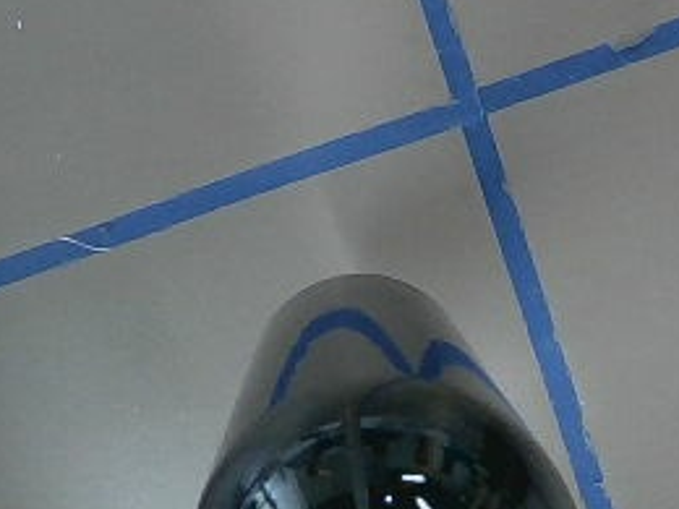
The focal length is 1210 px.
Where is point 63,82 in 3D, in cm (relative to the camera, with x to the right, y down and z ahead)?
(-10.2, -6.4, 44.7)

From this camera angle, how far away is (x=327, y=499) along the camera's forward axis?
0.649ft

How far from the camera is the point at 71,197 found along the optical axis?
45.1 centimetres

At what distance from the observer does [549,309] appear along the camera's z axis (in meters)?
0.446

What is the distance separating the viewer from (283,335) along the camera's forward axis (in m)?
0.317

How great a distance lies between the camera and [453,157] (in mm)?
442

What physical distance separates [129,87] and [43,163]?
43 millimetres

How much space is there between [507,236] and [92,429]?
0.173 meters

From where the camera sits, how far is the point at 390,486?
19.8 cm

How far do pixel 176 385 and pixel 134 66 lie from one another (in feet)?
0.394

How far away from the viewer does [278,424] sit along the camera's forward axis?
0.216 metres

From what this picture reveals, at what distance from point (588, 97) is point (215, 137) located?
0.137m

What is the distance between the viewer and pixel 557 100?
1.439 ft

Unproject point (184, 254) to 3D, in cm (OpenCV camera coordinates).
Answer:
(-5.8, 0.0, 45.1)

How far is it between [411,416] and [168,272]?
0.256 metres

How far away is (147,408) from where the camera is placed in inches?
18.04

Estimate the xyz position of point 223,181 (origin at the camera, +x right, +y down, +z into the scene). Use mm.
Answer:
(-43, -27, 448)

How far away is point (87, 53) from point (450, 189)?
14.3 cm
